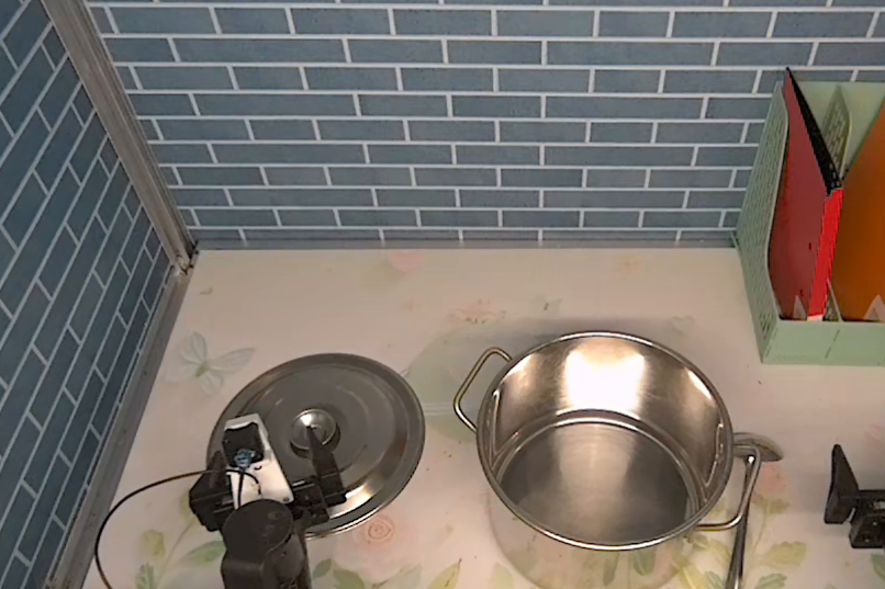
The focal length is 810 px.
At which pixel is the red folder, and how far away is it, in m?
(802, 284), 1.028 m
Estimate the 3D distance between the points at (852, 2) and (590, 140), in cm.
36.5
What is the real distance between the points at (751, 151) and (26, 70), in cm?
89.7
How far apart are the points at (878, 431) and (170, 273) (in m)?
1.048
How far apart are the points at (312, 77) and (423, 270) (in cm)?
32.1
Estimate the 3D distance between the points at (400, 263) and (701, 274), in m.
0.453
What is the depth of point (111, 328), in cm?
107.8
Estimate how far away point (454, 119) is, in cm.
108.9
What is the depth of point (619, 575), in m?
0.868
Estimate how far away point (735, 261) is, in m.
1.228
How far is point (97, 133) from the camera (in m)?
1.051
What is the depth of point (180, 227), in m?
1.221
